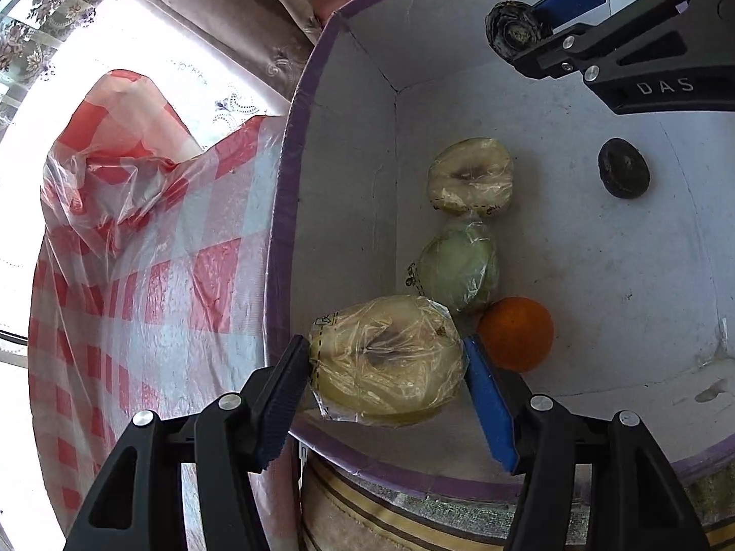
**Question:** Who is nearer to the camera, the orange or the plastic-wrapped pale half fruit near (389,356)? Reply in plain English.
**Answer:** That would be the plastic-wrapped pale half fruit.

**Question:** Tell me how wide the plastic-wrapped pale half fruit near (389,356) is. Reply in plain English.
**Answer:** Approximately 6 cm.

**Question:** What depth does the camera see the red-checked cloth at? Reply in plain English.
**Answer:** The camera is 23 cm from the red-checked cloth.

